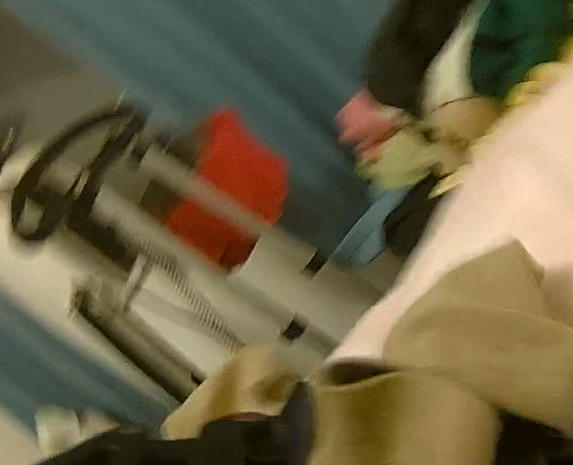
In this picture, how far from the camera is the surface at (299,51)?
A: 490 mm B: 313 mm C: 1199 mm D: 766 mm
C
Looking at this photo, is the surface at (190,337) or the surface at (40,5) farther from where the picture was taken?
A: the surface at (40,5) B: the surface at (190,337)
B
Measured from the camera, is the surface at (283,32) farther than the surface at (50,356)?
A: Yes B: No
B
